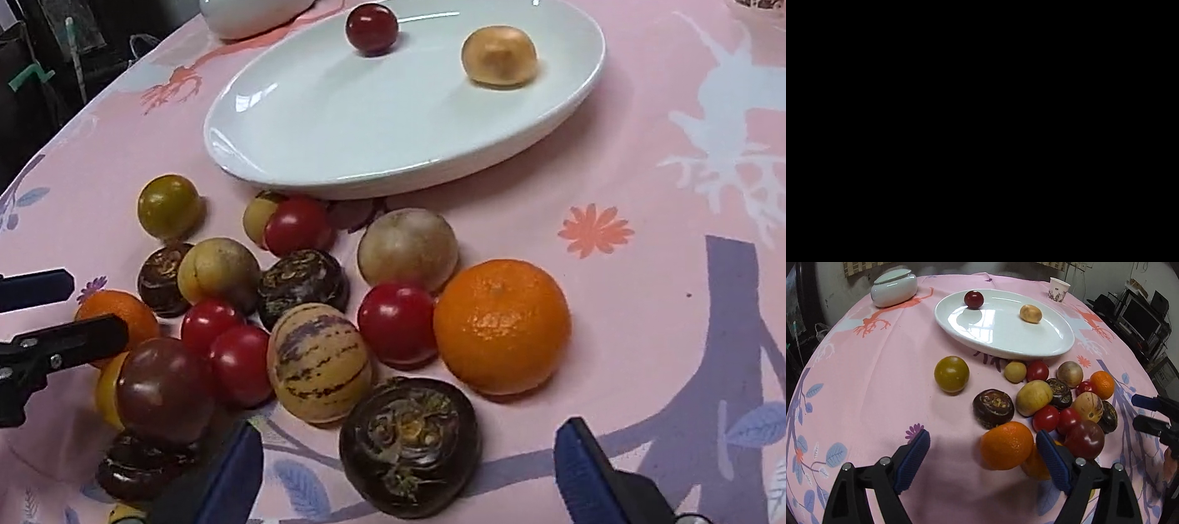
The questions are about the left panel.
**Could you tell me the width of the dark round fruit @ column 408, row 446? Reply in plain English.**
Roughly 1.8 inches.

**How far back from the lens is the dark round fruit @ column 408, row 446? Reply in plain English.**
Around 5.9 inches.

